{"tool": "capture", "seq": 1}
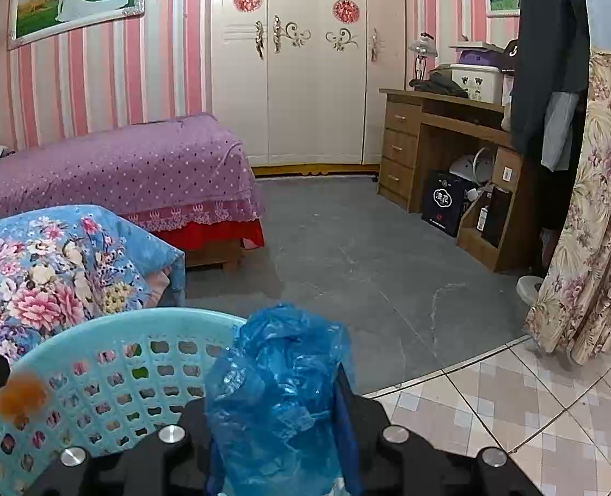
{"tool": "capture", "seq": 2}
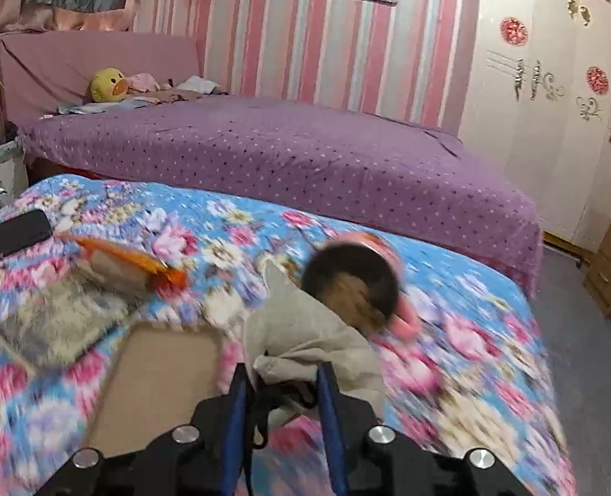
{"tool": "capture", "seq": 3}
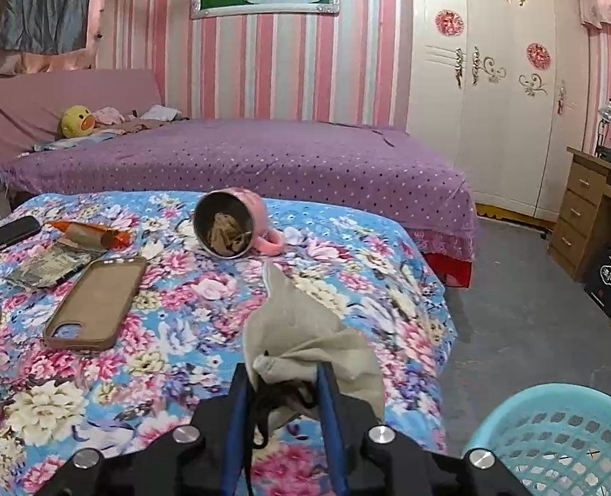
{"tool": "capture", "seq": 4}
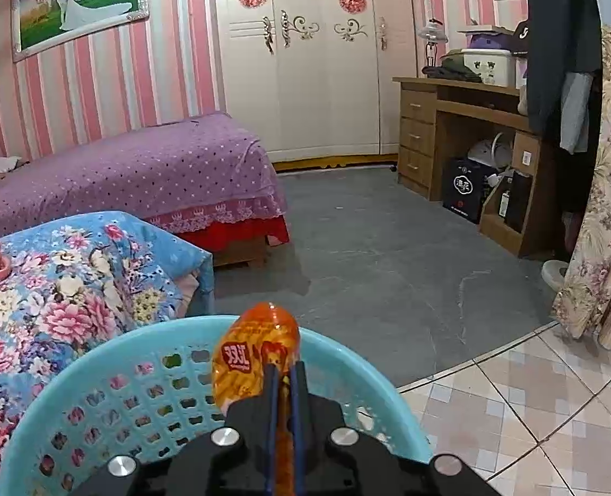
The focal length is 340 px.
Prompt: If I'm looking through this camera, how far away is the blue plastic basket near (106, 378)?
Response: 20.0 cm.

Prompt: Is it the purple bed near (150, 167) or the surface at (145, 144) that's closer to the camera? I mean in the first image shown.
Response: The purple bed near (150, 167).

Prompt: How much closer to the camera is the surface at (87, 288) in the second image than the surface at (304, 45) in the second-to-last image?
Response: 229.6 cm.

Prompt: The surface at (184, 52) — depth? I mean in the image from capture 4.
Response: 238.5 cm.

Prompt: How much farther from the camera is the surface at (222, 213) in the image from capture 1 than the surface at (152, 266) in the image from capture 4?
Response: 64.0 cm.

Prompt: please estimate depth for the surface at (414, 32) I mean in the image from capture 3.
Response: 188.3 cm.

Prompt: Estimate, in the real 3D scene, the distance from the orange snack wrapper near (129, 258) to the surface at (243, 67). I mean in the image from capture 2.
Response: 290.1 cm.

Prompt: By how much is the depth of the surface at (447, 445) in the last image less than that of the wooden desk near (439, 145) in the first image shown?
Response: 119.6 cm.

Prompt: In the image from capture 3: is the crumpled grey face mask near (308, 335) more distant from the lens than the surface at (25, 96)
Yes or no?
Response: No.

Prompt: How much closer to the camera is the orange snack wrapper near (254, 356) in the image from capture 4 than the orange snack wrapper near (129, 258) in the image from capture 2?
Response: 10.6 cm.

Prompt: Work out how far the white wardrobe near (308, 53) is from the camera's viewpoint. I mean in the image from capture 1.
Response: 219.5 cm.

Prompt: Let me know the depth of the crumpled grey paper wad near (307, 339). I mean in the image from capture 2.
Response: 12.4 cm.

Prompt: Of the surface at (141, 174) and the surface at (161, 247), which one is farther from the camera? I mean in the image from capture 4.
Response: The surface at (141, 174).

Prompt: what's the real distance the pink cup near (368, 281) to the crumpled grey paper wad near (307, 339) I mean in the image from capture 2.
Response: 12.2 cm.

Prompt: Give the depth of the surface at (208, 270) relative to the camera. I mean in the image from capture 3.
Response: 34.0 cm.

